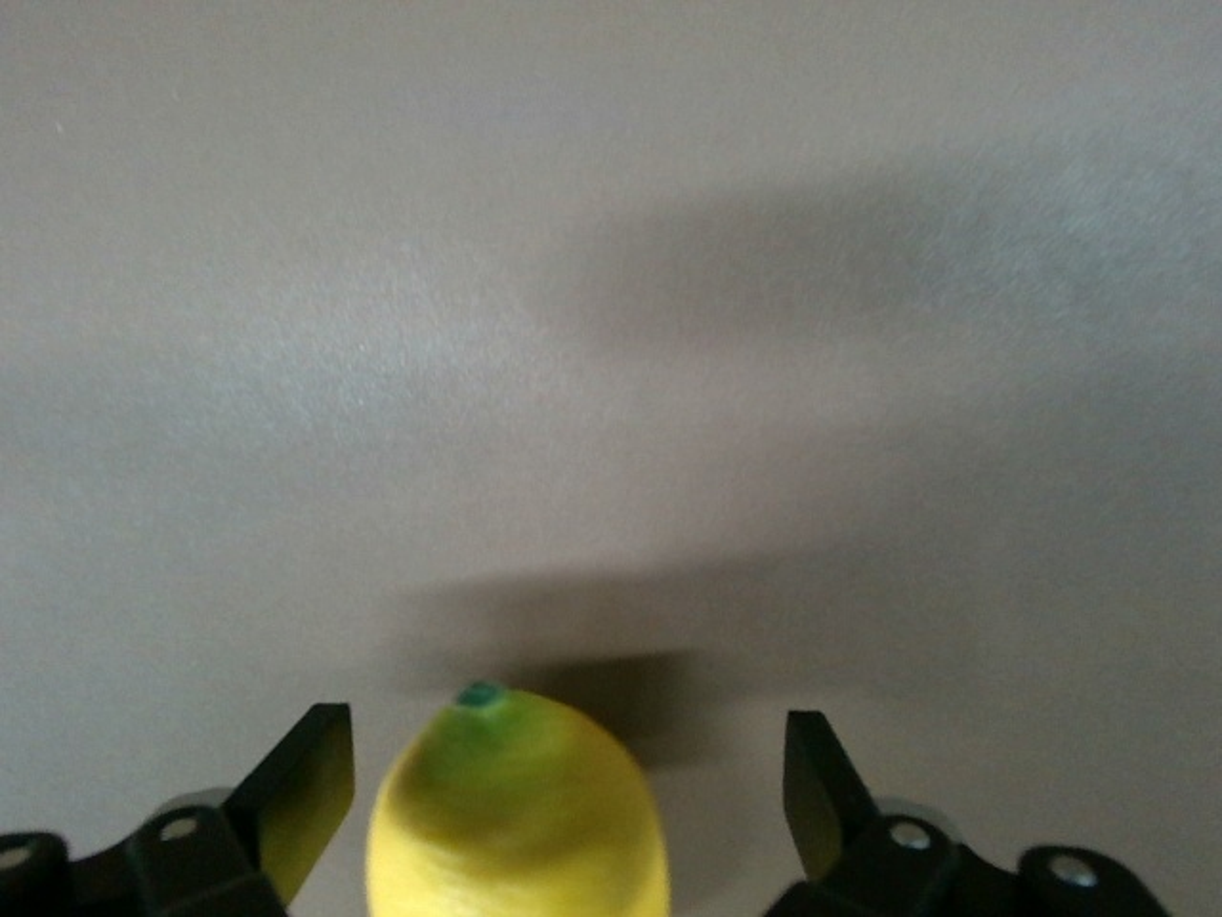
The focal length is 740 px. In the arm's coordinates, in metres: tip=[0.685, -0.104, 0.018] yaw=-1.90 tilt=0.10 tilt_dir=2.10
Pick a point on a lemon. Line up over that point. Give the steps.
Lemon: at (520, 812)
Going straight down, the gripper lands at: (570, 746)
Offset right in the image ~ -0.004 m
Offset up in the image ~ 0.010 m (measured parallel to the ground, though from here the point appears below the landing spot)
Image right, in the arm's axes = (cos(yaw), sin(yaw)) = (cos(-1.90), sin(-1.90)) = (-0.323, -0.946)
Image up, in the arm's axes = (-sin(yaw), cos(yaw)) = (0.946, -0.323)
Move = offset right * image right + offset up * image up = -0.004 * (-0.323, -0.946) + 0.010 * (0.946, -0.323) = (0.011, 0.001) m
Target = tip + move = (0.685, -0.104) + (0.011, 0.001) = (0.696, -0.103) m
Length of the move = sqrt(0.011**2 + 0.001**2) = 0.011 m
Lined up before the move (within 0.02 m)? 0.011 < 0.02, so yes
